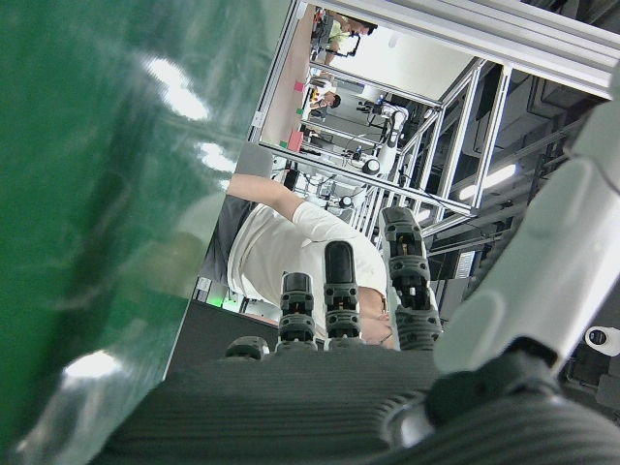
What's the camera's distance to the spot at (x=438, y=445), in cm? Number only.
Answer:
8
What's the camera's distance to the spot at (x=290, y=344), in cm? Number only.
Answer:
24
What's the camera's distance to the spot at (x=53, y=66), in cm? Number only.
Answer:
7
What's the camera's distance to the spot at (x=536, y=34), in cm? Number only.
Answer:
48
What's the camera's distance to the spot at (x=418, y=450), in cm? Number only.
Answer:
8
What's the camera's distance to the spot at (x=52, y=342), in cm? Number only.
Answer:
9
